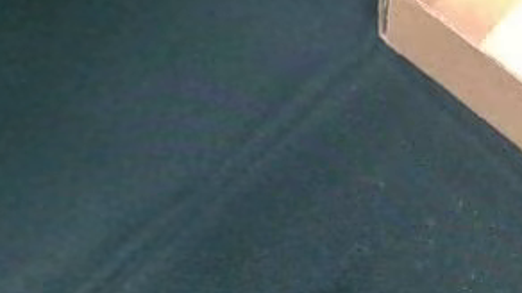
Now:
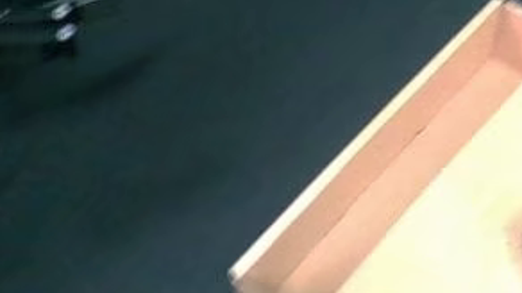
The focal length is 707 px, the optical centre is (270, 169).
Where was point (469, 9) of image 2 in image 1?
out of view
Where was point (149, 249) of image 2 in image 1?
out of view
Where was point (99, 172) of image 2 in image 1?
out of view
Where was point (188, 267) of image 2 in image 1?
out of view
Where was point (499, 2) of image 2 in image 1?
out of view
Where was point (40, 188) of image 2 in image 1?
out of view
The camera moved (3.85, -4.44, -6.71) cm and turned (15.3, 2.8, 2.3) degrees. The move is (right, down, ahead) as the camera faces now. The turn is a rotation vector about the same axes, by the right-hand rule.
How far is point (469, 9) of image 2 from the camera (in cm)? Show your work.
Match in image 1: out of view, so can't triangulate
Estimated depth ~ 41.0 cm
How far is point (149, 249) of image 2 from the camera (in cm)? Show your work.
Match in image 1: out of view, so can't triangulate
Estimated depth ~ 33.5 cm
